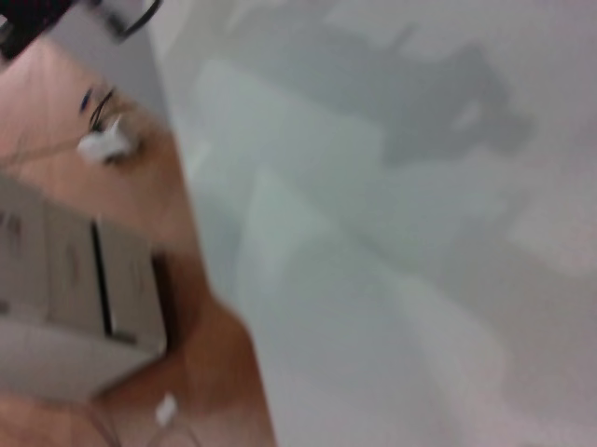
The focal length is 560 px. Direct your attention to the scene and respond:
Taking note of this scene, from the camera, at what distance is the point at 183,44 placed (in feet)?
1.721

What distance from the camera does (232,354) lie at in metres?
1.113

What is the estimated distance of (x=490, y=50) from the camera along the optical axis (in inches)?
14.51

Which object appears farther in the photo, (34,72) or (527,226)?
(34,72)

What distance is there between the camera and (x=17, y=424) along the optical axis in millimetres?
1284

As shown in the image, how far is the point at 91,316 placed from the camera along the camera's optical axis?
38.83 inches

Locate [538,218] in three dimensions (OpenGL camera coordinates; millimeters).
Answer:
(130, 4, -317)

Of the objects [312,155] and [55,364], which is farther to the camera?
[55,364]

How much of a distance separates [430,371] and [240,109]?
0.258 metres

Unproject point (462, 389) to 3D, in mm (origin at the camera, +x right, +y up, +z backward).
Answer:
(84, -89, -306)

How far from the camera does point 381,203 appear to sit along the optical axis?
0.369m

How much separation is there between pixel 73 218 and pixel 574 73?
0.990 metres

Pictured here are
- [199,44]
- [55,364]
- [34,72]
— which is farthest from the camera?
[34,72]

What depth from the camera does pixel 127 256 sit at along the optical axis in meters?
1.204

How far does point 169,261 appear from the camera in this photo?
1.310 meters

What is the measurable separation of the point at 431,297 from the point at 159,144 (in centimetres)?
134.1

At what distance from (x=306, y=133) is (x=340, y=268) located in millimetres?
112

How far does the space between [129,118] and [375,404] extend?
4.945 ft

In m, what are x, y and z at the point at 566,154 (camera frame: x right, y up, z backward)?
(0.147, 0.040, -0.321)

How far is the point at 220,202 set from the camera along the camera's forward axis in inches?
17.07

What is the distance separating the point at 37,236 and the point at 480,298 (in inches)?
33.88

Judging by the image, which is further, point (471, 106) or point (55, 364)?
point (55, 364)

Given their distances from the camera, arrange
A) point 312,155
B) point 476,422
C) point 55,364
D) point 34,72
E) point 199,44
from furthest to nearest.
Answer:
point 34,72, point 55,364, point 199,44, point 312,155, point 476,422
